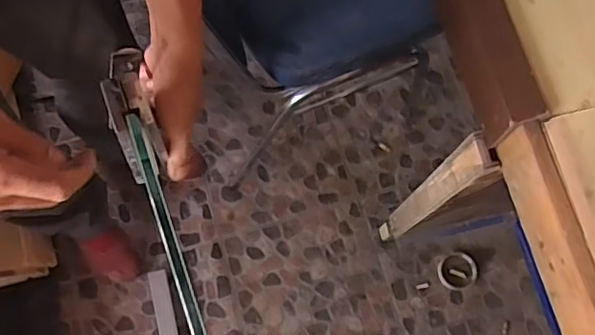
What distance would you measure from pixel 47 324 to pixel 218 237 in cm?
40.2

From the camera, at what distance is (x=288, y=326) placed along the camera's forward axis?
1258 mm

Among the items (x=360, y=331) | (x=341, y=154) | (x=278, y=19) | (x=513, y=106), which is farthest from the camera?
(x=341, y=154)

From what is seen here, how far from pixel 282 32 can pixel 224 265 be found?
57.7 centimetres

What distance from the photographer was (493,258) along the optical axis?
4.328 feet

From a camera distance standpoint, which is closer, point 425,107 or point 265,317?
point 265,317

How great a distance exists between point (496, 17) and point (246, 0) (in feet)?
1.595

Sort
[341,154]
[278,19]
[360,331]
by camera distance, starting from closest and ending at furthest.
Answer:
[278,19] < [360,331] < [341,154]

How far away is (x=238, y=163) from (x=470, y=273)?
596mm

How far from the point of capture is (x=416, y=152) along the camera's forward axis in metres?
1.420

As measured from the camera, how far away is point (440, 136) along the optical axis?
4.612ft

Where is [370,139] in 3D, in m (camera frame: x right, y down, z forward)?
(0.181, -0.069, 1.393)

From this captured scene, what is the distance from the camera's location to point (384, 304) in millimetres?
1275

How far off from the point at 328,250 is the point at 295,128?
1.001 feet

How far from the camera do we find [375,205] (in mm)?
1334

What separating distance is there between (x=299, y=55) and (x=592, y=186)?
525mm

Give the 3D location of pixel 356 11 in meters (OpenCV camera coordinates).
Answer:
(0.097, -0.256, 0.927)

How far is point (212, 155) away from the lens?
53.29 inches

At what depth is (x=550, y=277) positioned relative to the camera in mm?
610

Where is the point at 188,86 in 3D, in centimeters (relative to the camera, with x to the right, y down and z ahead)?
(-10.3, -7.6, 53.5)

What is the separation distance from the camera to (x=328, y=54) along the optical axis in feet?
3.097

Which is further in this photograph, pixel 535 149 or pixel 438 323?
pixel 438 323

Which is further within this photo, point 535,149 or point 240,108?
point 240,108
